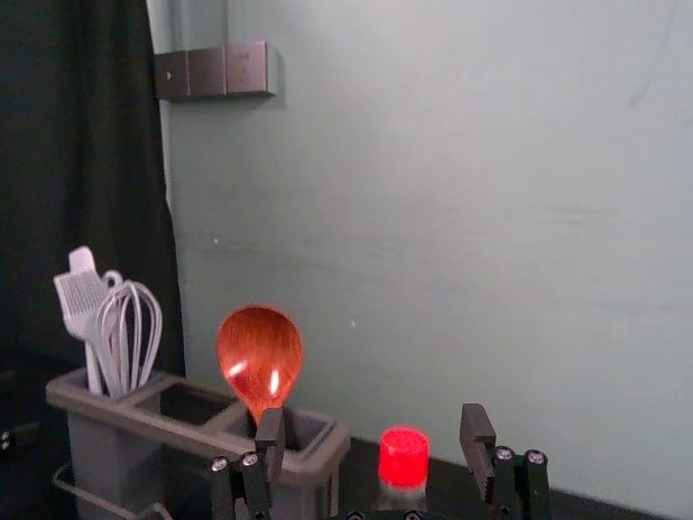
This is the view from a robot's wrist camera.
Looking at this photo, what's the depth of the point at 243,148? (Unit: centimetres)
89.2 cm.

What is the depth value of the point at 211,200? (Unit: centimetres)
94.5 cm.

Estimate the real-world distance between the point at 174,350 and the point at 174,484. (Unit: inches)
23.4 in.

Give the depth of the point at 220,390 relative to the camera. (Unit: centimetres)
33.9 cm.

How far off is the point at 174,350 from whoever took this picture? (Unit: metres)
1.015 m.

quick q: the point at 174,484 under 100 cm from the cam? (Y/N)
Y.

